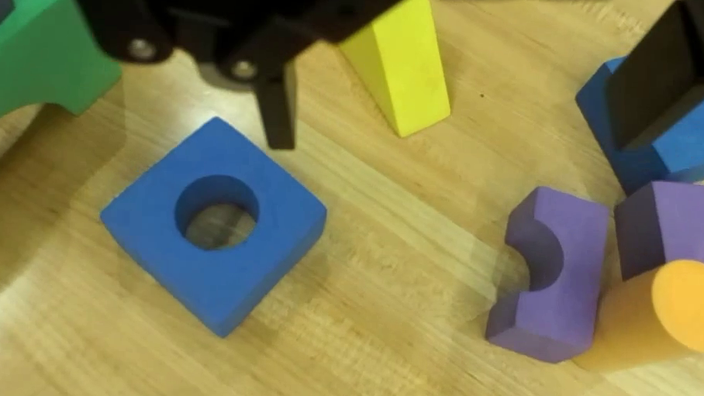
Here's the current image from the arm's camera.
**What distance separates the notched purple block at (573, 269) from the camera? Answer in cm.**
20.9 centimeters

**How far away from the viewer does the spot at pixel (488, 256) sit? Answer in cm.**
24.2 centimeters

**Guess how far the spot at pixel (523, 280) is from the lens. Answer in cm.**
23.9 centimeters

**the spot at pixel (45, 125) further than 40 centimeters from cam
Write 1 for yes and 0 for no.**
0

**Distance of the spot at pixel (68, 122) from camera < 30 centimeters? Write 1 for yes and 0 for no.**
1

